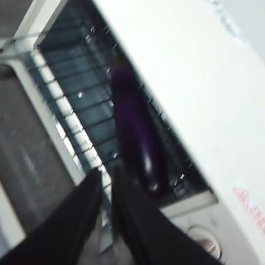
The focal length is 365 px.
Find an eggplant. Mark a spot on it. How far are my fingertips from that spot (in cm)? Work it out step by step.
Where the fingertips would meet: at (107, 177), depth ≈ 12.3 cm
Eggplant: at (137, 128), depth ≈ 41.5 cm
Forward = object depth - fingertip depth = 41.5 - 12.3 = 29.2 cm
Right of the fingertips ≈ 3.6 cm
Down from the fingertips ≈ 1.5 cm
Total distance = sqrt(forward^2 + right^2 + down^2) = sqrt(29.2^2 + 3.6^2 + 1.5^2) = 29.5 cm
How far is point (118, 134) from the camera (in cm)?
43.8
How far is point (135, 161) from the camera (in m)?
0.402
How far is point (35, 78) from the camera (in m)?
0.502
